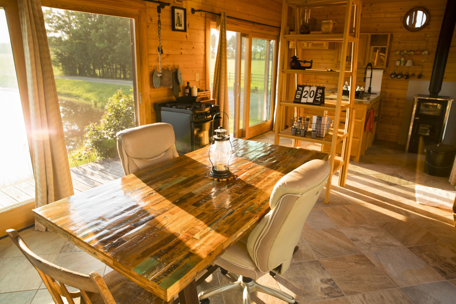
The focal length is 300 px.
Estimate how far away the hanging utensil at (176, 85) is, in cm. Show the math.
Edge pixels: (175, 70), (177, 99)
Physical size ≈ 38.4 cm
Apparent size = √((177 − 175)² + (99 − 70)²) = 29 px
Depth = focal length × physical size ÷ apparent size = 300 × 38.4 ÷ 29 = 397.2 cm
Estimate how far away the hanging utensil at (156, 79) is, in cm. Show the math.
Edge pixels: (156, 68), (155, 88)
Physical size ≈ 24.5 cm
Apparent size = √((156 − 155)² + (88 − 68)²) = 20 px
Depth = focal length × physical size ÷ apparent size = 300 × 24.5 ÷ 20 = 367.5 cm
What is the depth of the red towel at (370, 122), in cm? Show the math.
Edge pixels: (371, 108), (368, 131)
Physical size ≈ 37.6 cm
Apparent size = √((371 − 368)² + (131 − 108)²) = 23 px
Depth = focal length × physical size ÷ apparent size = 300 × 37.6 ÷ 23 = 490.4 cm
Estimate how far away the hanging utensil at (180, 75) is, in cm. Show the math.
Edge pixels: (178, 67), (180, 85)
Physical size ≈ 23.8 cm
Apparent size = √((180 − 178)² + (85 − 67)²) = 18 px
Depth = focal length × physical size ÷ apparent size = 300 × 23.8 ÷ 18 = 396.7 cm
